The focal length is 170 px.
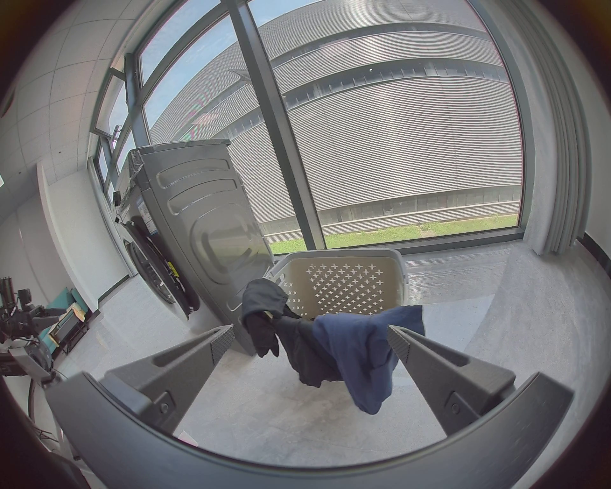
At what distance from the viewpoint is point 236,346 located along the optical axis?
58.7 centimetres

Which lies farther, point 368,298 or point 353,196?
point 353,196

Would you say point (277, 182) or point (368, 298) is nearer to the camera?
point (368, 298)

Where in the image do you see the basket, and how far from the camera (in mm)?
(347, 280), 538 mm

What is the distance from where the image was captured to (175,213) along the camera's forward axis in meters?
0.395

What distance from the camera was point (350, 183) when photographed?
91.4 cm

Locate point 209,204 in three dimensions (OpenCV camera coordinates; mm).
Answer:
(-326, -134, 505)

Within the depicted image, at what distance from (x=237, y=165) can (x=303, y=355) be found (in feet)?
3.809

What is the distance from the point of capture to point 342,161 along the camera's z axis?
862 mm

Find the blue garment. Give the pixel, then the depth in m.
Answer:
(359, 347), 0.241 m

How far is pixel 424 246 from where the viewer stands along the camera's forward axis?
2.849 feet

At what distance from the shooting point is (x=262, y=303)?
0.375 meters

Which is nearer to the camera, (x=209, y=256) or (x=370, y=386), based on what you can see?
(x=370, y=386)

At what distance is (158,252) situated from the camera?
1.319 ft

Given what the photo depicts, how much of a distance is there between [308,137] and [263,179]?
389 mm

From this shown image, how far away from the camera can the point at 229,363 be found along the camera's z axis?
599 mm

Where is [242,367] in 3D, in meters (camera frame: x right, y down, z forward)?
(-0.266, 0.522, 0.570)

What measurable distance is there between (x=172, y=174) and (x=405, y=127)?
1.034 metres

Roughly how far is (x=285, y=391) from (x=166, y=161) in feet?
2.719
